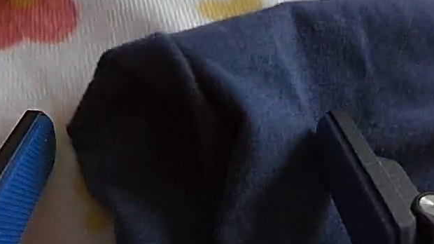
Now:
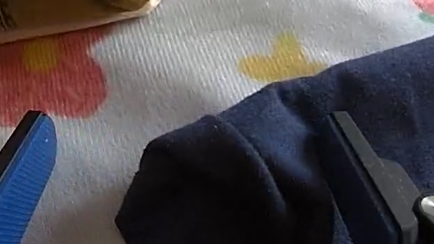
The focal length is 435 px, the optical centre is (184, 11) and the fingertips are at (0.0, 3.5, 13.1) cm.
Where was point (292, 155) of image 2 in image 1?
[227, 70]
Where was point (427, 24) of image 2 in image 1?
out of view
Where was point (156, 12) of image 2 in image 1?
out of view
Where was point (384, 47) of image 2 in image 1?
out of view
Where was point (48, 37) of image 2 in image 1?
out of view
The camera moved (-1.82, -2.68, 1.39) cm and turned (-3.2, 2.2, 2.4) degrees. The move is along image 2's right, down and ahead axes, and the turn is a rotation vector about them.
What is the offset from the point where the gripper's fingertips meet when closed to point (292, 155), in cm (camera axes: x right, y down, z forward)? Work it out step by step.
In image 1: (227, 70)
Lens distortion: significant, but it mostly cancels in the depth
Without the rotation = (227, 70) rotated by (3.2, -2.2, -2.4) degrees = (212, 44)
Disparity in y = 44 − 155 = -111 px
Pixels from centre = 44 − 11 = 33 px
Depth = (focal length × move down − pixels from centre × move ahead) ÷ disparity = (435 × (-2.68) − 33 × 1.39) ÷ (-111) = (-1165.8 − 45.87) ÷ (-111) = -1211.67 ÷ (-111) = 10.9 cm
Right of the camera ≈ 2.9 cm
Down from the camera ≈ 3.9 cm
Offset = (right, down, depth) − fingertips = (2.9, 3.9, 10.9) − (0.0, 3.5, 13.1) = (2.9, 0.4, -2.2) cm
Between the fingers? maybe
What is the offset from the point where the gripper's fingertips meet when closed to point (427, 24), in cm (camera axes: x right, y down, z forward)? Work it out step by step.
In image 1: out of view, so can't triangulate
Depth ≈ 14.7 cm
Right of the camera ≈ 9.3 cm
Down from the camera ≈ 0.5 cm
Offset = (right, down, depth) − fingertips = (9.3, 0.5, 14.7) − (0.0, 3.5, 13.1) = (9.3, -3.0, 1.6) cm
Between the fingers? no
